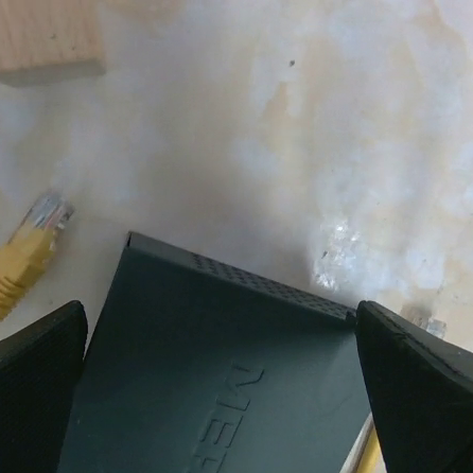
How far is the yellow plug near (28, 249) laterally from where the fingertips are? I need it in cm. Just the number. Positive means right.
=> -6.0
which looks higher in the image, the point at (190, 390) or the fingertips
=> the fingertips
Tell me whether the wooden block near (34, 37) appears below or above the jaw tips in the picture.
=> above
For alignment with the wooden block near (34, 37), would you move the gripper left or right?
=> left
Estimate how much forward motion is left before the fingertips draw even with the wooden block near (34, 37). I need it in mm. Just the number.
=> 32
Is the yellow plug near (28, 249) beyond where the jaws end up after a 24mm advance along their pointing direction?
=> no
